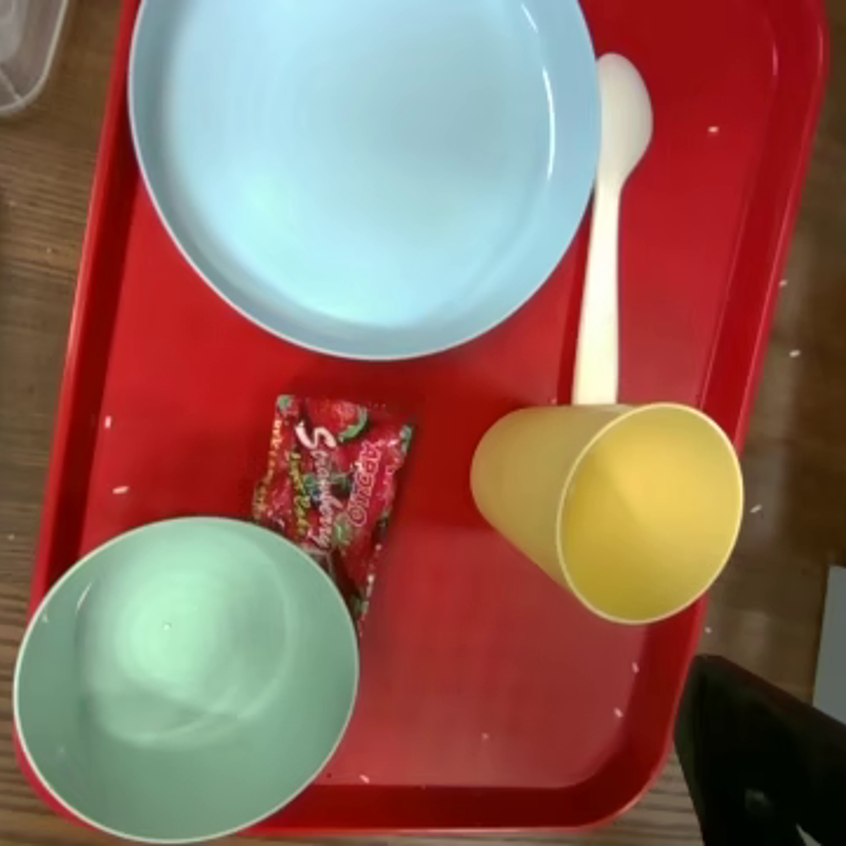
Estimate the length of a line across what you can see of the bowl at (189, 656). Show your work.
True size ≈ 11.7 cm
Edges: (17, 680), (356, 680)
Apparent size = 356 - 17 = 339 px
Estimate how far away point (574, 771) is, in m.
0.37
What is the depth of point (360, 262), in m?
0.30
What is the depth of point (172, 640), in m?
0.30
